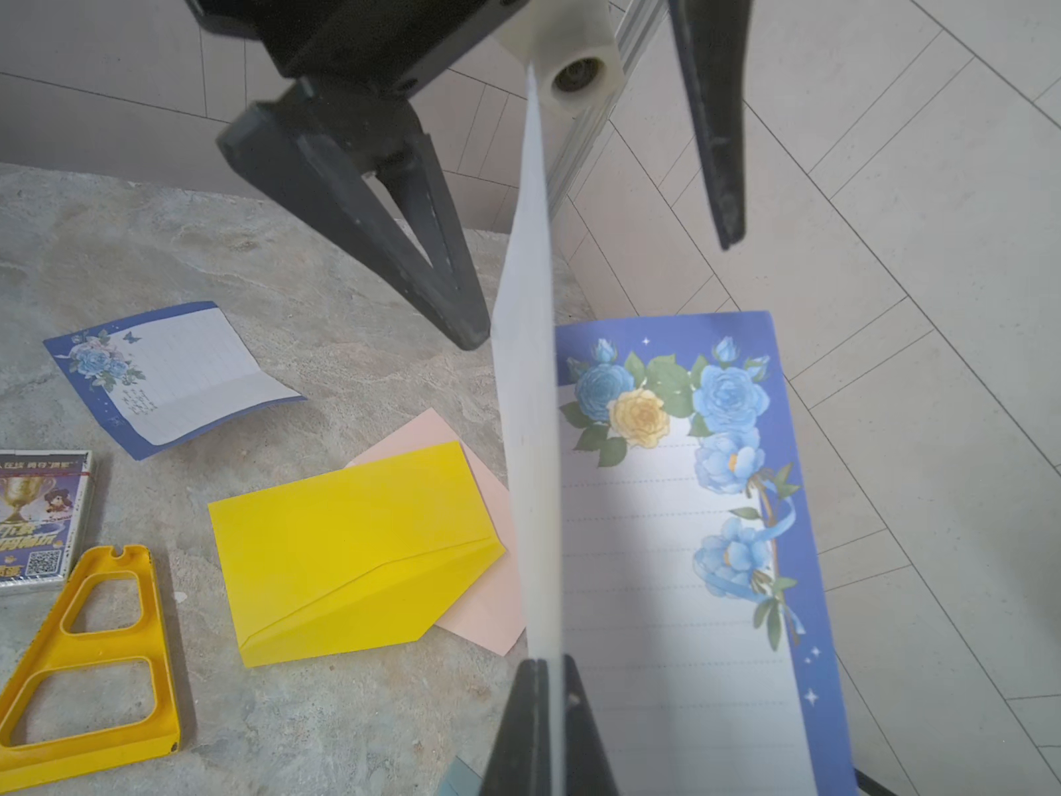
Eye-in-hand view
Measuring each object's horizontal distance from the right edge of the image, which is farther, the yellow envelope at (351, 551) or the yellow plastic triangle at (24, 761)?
the yellow plastic triangle
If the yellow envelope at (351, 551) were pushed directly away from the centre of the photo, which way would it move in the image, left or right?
left
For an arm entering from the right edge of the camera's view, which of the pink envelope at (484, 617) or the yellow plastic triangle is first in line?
the pink envelope
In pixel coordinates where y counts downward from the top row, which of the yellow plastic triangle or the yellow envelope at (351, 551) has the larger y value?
the yellow plastic triangle
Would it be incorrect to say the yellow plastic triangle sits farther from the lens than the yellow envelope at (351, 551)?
yes
